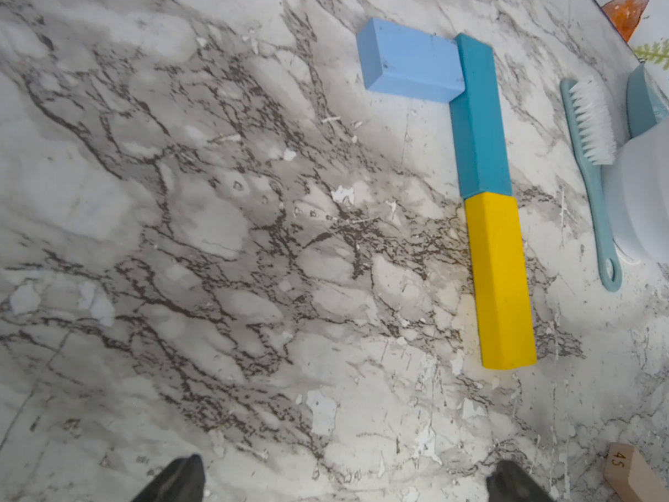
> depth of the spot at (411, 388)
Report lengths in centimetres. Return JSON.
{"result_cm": 17.5}
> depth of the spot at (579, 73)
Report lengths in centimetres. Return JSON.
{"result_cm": 32.3}
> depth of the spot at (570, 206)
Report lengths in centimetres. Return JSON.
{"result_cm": 27.8}
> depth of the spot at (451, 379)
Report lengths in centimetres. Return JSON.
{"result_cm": 18.9}
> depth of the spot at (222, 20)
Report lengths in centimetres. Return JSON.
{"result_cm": 15.9}
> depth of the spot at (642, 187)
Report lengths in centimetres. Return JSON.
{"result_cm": 27.0}
